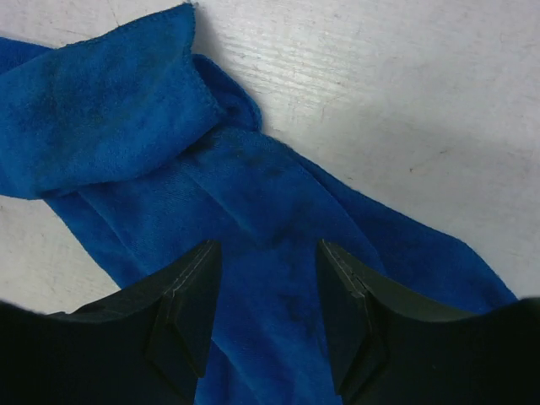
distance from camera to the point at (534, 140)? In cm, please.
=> 16.9
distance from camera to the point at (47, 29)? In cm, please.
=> 20.4
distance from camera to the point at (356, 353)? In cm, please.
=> 8.4
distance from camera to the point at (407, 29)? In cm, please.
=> 16.8
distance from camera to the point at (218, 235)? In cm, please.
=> 19.7
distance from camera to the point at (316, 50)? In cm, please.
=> 17.8
